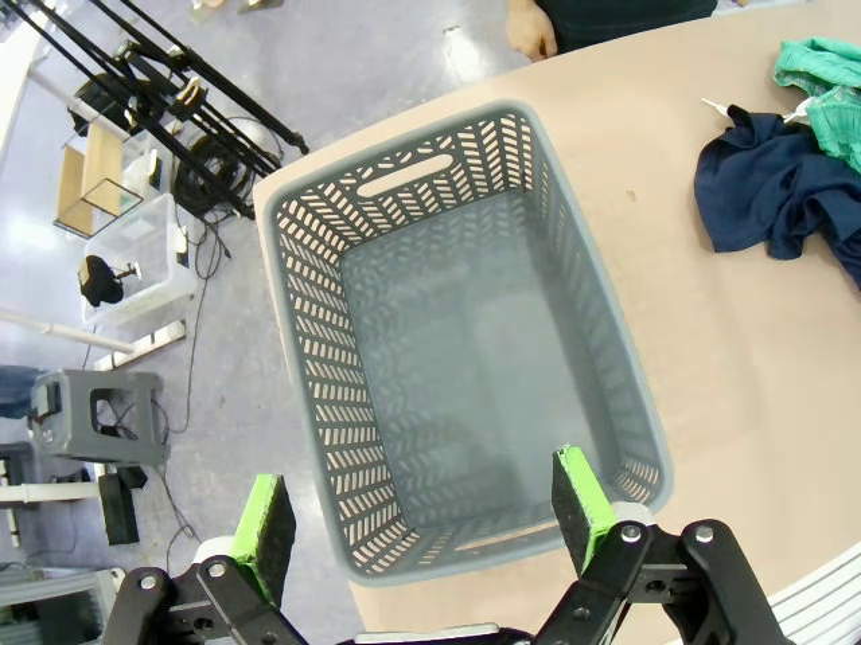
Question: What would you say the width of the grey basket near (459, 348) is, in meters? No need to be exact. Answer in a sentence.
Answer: Measured across, the grey basket near (459, 348) comes to 0.22 m.

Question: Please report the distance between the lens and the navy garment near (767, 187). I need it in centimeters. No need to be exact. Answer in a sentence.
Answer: The distance from the camera to the navy garment near (767, 187) is 35 cm.

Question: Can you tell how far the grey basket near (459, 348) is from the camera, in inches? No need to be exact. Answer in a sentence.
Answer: The range from the camera to the grey basket near (459, 348) is 17 in.

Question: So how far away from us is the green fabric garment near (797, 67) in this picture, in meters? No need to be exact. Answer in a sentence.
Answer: From the viewpoint of this photo, the green fabric garment near (797, 67) is 0.35 m away.

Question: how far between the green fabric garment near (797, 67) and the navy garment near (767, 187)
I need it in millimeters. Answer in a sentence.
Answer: The real-world distance between the green fabric garment near (797, 67) and the navy garment near (767, 187) is approximately 169 mm.

